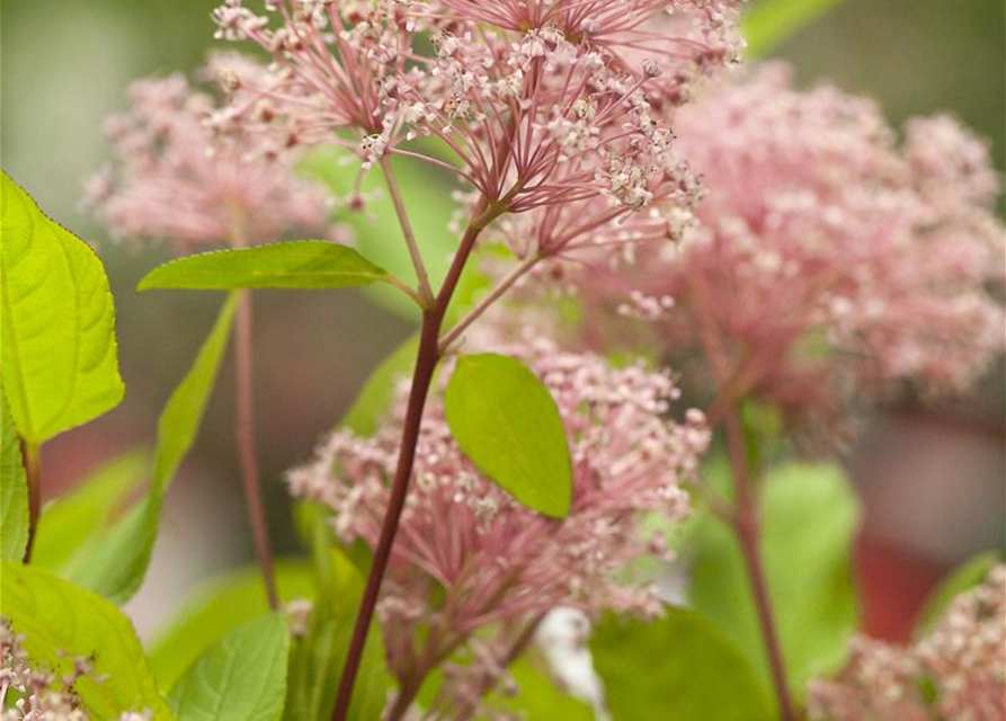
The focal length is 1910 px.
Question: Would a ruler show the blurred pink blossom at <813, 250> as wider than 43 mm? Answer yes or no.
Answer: Yes.

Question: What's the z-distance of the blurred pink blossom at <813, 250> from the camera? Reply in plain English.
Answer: Seen from the camera, the blurred pink blossom at <813, 250> lies at a depth of 380 mm.

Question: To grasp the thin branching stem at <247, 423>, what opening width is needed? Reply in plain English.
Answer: The real-world width of the thin branching stem at <247, 423> is close to 3 mm.

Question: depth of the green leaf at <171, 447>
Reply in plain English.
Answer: The image puts the green leaf at <171, 447> at a depth of 309 mm.

